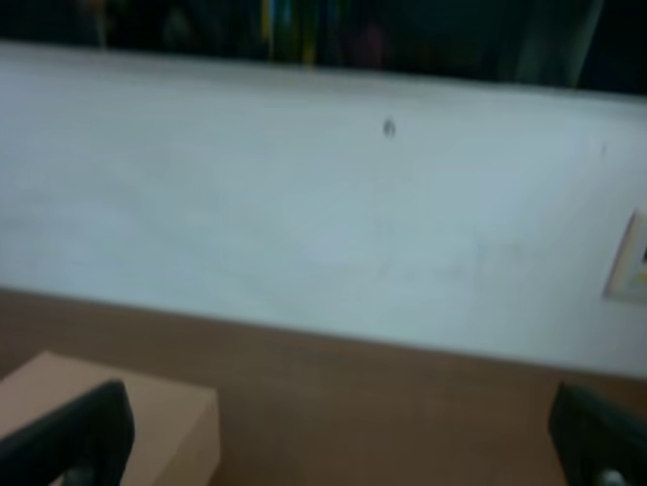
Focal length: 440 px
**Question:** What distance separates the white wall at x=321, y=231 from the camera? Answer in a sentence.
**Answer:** Its depth is about 63.9 cm.

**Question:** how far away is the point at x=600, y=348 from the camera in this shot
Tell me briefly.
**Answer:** Approximately 64.3 cm.

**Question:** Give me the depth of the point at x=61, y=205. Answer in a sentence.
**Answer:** The camera is 69.4 cm from the point at x=61, y=205.

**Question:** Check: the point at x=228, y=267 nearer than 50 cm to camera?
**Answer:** no

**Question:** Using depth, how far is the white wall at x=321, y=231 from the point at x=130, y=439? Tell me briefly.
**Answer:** Roughly 54.7 cm in a straight line.

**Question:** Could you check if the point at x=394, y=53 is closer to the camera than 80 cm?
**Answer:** yes

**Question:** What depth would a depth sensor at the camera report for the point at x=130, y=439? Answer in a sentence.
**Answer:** The camera is 9.6 cm from the point at x=130, y=439.

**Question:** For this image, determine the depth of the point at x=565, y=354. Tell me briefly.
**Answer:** Roughly 65.6 cm from the viewpoint.

